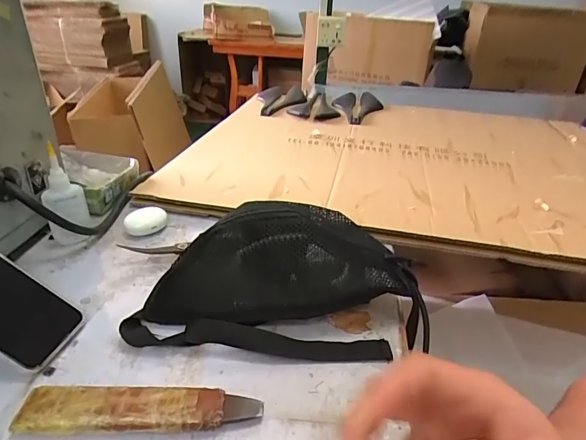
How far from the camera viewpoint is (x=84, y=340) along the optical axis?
40.3 cm

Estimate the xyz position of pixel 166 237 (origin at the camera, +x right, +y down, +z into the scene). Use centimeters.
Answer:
(-17.4, 2.4, 56.2)

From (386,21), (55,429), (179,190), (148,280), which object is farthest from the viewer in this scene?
(386,21)

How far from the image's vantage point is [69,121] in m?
1.837

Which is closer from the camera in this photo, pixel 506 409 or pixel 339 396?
pixel 506 409

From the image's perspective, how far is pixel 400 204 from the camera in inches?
24.49

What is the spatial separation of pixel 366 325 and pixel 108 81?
8.756 ft

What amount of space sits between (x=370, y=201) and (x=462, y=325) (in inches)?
16.89

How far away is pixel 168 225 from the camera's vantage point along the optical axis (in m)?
0.581

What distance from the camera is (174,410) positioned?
324 millimetres

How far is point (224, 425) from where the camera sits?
0.327 m

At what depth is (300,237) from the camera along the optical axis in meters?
0.411

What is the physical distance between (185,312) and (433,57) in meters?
2.204

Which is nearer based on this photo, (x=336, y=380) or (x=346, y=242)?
(x=336, y=380)

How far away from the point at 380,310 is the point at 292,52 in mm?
2629

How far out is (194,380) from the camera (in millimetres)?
368

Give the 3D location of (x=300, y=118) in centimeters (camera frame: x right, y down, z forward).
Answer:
(1.7, -23.7, 95.2)

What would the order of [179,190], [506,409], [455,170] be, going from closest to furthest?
[506,409], [179,190], [455,170]

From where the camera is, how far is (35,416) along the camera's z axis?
1.036 feet

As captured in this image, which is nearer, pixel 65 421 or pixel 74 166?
pixel 65 421

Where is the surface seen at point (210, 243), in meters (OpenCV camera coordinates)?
(-0.085, 0.024, 0.419)

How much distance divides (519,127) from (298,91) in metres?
0.560
